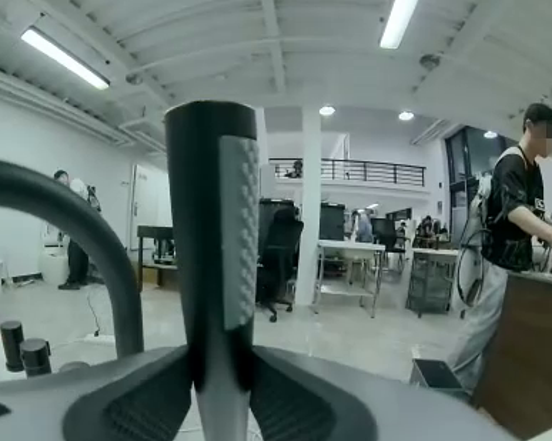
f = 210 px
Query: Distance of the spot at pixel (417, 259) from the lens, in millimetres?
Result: Roughly 2662 mm
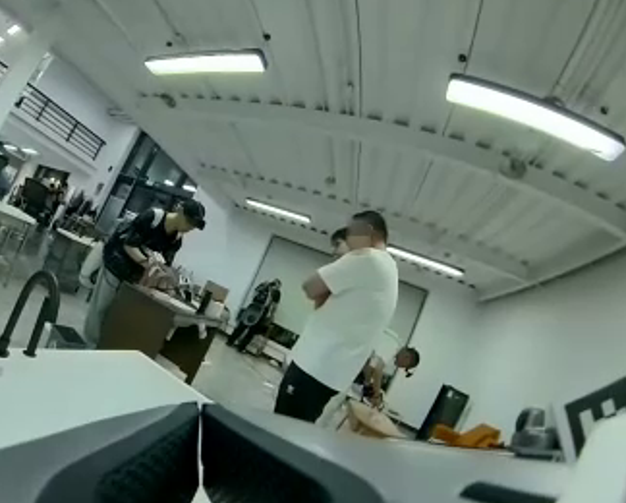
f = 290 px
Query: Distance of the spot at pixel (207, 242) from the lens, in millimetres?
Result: Roughly 5332 mm
